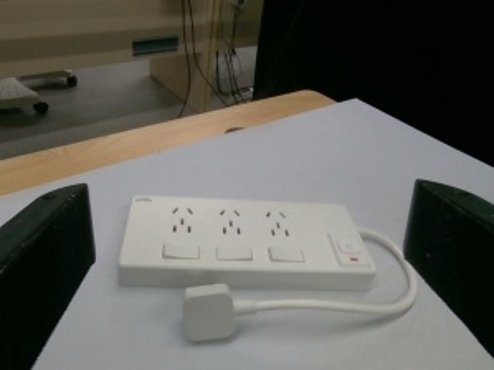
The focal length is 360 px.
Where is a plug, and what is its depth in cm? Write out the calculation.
Pixel: (207, 304)
Opposite edges: (209, 286), (209, 339)
Apparent size = 339 - 286 = 53 px
Actual size: about 3.8 cm
Depth = focal length * actual size / apparent size = 360 * 3.8 / 53 = 25.8 cm
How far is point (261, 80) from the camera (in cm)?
156.8
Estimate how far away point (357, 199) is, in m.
0.409
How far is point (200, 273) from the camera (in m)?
0.283
